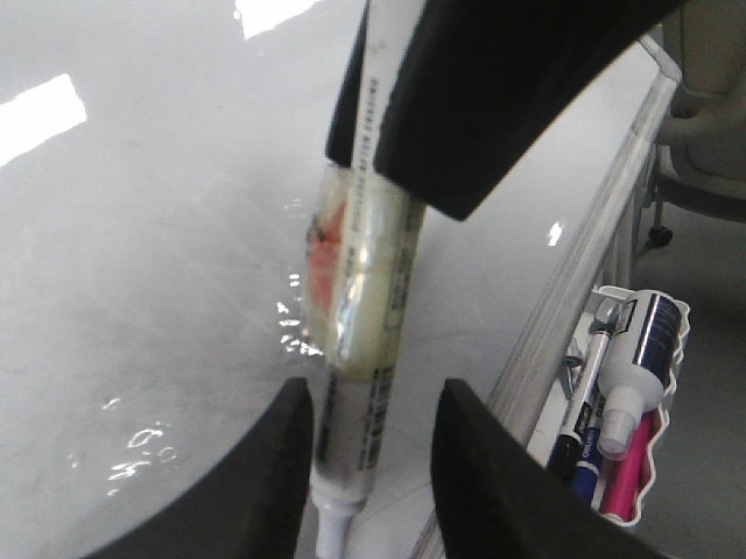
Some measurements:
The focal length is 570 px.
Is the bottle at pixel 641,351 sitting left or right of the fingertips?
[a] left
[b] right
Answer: b
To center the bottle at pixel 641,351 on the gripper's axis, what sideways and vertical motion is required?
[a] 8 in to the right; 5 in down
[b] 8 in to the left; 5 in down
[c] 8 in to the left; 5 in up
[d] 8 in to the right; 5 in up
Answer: a
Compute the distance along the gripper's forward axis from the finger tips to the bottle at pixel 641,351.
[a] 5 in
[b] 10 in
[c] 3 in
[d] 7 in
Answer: b
